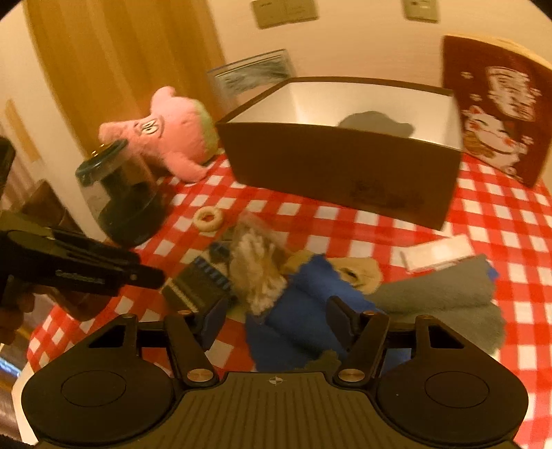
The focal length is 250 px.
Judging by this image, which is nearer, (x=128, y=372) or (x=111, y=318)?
(x=128, y=372)

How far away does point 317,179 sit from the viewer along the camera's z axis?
334mm

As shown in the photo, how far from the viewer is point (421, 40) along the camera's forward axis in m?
0.390

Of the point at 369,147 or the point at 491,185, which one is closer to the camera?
the point at 369,147

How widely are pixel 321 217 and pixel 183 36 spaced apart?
22.64 inches

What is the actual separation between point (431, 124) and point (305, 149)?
0.283m

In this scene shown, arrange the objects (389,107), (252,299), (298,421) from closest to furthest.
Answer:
(298,421) < (252,299) < (389,107)

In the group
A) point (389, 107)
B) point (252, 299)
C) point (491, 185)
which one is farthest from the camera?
point (389, 107)

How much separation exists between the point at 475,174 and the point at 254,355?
431mm

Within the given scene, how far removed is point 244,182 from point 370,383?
0.402 metres

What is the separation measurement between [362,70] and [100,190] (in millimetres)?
625

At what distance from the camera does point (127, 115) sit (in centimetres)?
41.3

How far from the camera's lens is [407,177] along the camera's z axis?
0.253m

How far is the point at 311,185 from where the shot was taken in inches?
13.71

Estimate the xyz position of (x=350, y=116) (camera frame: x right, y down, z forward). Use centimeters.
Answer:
(14.1, -23.2, 43.7)

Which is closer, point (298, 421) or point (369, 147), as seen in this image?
point (298, 421)

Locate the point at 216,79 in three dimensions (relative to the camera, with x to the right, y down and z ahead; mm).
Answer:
(-137, -368, 502)

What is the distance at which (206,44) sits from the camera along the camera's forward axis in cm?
54.4

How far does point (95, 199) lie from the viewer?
31.0 cm

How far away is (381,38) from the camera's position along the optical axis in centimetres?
43.4

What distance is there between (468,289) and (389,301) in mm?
84

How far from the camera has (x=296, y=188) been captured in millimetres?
370

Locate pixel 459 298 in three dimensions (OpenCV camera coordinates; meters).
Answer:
(0.174, 0.057, 0.195)
